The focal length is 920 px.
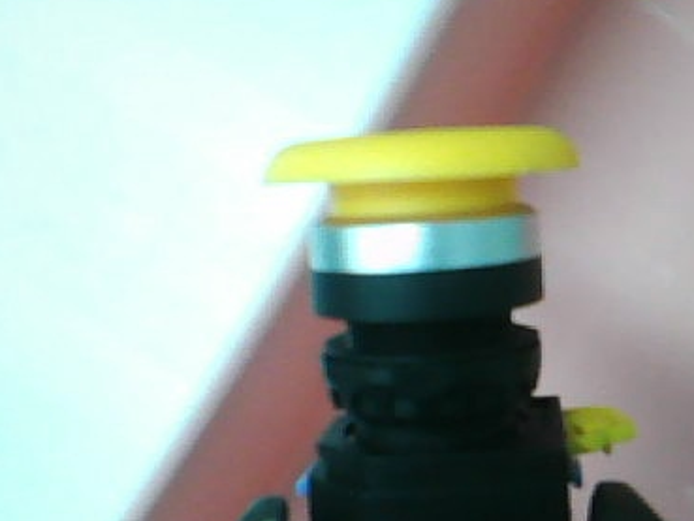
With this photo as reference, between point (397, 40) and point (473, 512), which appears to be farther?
point (397, 40)

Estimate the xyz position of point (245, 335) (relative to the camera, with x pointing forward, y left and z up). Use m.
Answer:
(0.199, 0.021, -0.016)

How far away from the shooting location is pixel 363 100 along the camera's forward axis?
12.02 inches

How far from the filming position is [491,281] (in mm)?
101

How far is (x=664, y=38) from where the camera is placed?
0.28m

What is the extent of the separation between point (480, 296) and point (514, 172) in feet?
0.05

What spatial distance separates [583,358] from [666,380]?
26 mm

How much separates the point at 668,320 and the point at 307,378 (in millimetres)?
115

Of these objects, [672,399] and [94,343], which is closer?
[672,399]

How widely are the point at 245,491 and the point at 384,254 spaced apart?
0.16m

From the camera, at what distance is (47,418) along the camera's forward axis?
31.4 cm

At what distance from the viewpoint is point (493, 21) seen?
20.8 centimetres

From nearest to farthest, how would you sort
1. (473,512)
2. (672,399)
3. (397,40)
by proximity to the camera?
1. (473,512)
2. (672,399)
3. (397,40)

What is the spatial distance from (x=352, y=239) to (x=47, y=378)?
239 mm

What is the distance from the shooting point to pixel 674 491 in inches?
10.54

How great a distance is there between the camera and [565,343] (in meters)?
0.28

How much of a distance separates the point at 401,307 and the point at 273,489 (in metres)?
0.18

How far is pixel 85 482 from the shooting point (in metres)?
0.31

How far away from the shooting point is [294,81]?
0.31 m

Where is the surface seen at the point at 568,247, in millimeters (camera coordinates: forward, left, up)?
(281, -68, 4)

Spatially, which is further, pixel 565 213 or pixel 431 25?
pixel 565 213

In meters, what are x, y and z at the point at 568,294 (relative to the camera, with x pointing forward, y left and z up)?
(0.279, -0.068, -0.010)

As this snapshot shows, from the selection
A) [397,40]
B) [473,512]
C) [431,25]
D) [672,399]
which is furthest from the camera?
[397,40]
